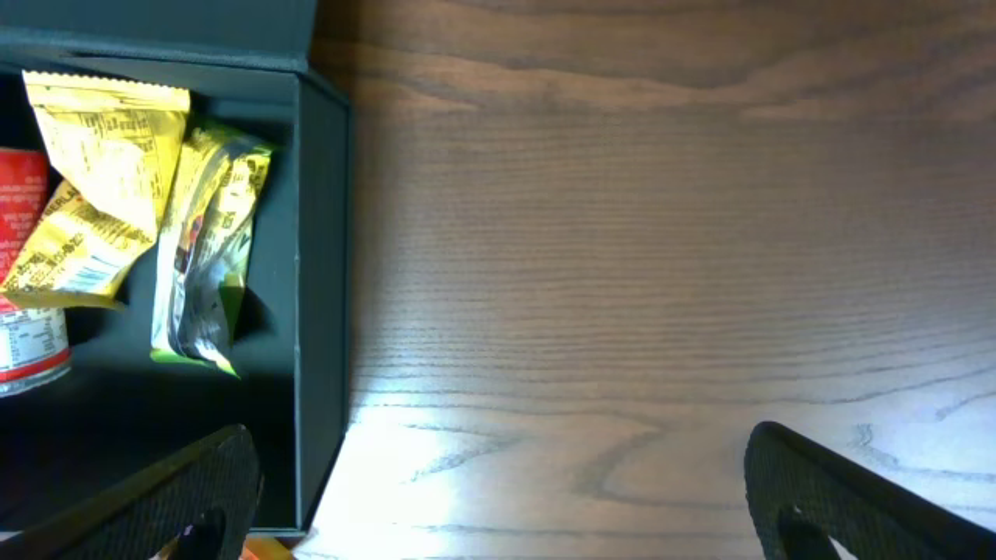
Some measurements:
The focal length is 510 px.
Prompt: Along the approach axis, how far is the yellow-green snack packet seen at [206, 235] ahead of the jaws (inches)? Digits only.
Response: 5.4

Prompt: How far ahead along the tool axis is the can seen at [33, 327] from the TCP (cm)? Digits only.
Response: 11.1

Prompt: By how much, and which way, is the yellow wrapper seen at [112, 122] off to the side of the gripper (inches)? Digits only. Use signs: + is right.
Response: -6.0

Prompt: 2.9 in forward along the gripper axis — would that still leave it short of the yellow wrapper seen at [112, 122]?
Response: Yes.

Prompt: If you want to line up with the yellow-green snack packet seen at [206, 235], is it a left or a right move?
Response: left

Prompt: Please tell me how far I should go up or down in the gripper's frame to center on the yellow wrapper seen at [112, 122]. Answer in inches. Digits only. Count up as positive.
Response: 1.8

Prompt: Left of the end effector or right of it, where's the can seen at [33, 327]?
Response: left

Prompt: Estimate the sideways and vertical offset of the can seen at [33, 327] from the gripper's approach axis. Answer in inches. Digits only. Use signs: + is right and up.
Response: -7.7, -1.4

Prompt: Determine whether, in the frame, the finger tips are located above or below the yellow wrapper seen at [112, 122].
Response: Below.

